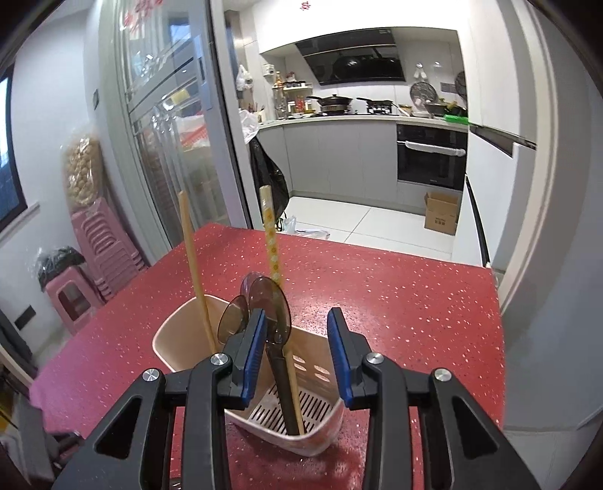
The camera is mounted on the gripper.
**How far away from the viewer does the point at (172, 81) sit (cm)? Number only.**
46.2

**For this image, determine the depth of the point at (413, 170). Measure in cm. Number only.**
151.2

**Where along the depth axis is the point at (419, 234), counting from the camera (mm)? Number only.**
1467

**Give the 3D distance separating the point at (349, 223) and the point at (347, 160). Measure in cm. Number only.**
56.6

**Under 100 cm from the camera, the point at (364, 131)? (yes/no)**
No

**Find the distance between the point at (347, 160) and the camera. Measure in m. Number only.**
1.795

